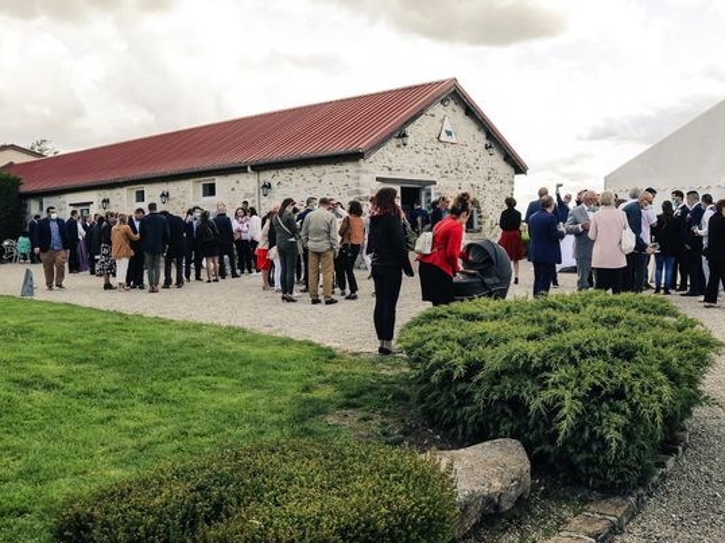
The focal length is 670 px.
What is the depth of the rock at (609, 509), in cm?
370.3
